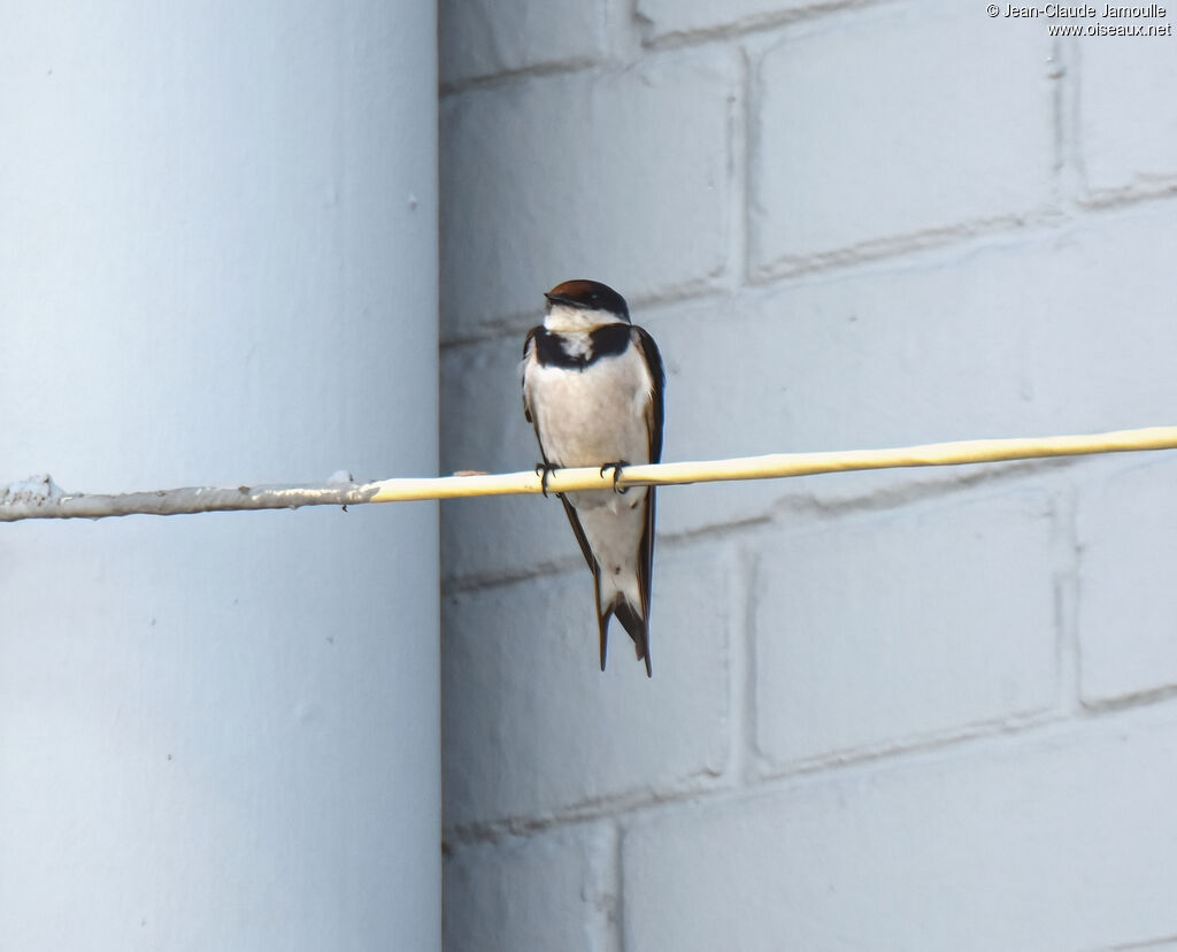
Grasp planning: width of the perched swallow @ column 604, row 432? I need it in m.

0.04 metres

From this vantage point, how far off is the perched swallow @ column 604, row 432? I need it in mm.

839 millimetres

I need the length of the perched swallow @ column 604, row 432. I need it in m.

0.15 metres

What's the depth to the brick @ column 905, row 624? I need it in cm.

78 centimetres

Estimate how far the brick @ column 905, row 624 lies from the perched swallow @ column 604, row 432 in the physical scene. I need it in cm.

14 centimetres

